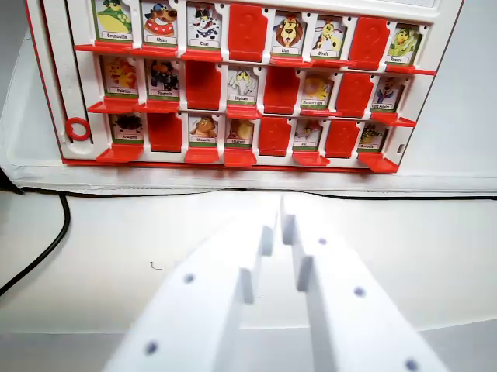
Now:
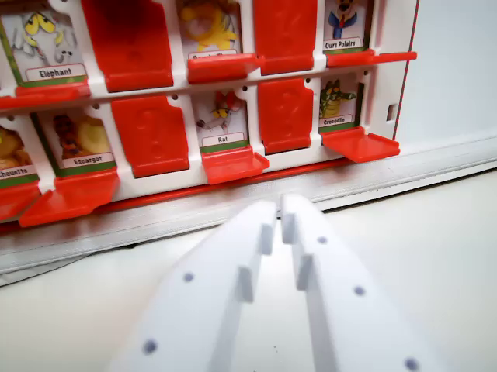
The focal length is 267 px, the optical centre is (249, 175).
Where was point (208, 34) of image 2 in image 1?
[314, 92]
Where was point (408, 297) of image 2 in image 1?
[386, 252]
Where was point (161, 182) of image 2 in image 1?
[269, 160]
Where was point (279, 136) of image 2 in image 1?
[335, 148]
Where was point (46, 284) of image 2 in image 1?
[198, 199]
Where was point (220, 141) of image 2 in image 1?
[302, 144]
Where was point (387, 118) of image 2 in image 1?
[398, 151]
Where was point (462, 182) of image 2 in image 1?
[439, 200]
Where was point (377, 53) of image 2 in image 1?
[398, 115]
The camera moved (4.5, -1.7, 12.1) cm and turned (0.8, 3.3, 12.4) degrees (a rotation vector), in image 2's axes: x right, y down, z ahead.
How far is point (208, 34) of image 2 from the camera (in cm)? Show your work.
In image 1: (314, 92)
Lens distortion: small
Corrected for the turn = (314, 92) rotated by (-0.8, -3.3, -12.4) degrees = (279, 87)
Disparity in x = 279 - 208 = 71 px
Pixels from centre = 279 - 249 = 30 px
Depth = (focal length × move right - pixels from centre × move ahead) / disparity = (267 × 4.5 - 30 × 12.1) / 71 = (1201.5 - 363) / 71 = 838.5 / 71 = 11.8 cm
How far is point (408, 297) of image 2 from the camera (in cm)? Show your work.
In image 1: (386, 252)
Lens distortion: small
Corrected for the turn = (386, 252) rotated by (-0.8, -3.3, -12.4) degrees = (381, 225)
Disparity in y = 225 - 297 = -72 px
Pixels from centre = 225 - 175 = 50 px
Depth = (focal length × move down - pixels from centre × move ahead) / disparity = (267 × (-1.7) - 50 × 12.1) / (-72) = (-453.9 - 605) / (-72) = -1058.9 / (-72) = 14.7 cm
